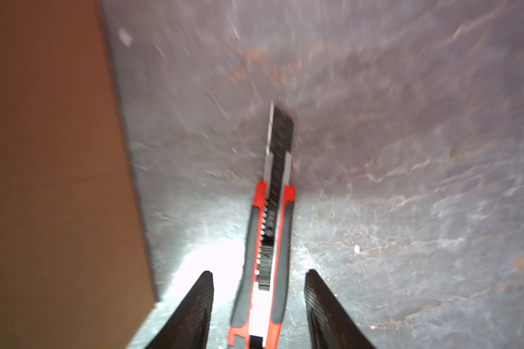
Prompt: Side offset from my fingertips to the red-and-black utility knife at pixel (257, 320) in mm?
Response: right by 2

Prompt: After going 10 mm forward, am I still short of the red-and-black utility knife? Reply YES or NO.
Response: YES

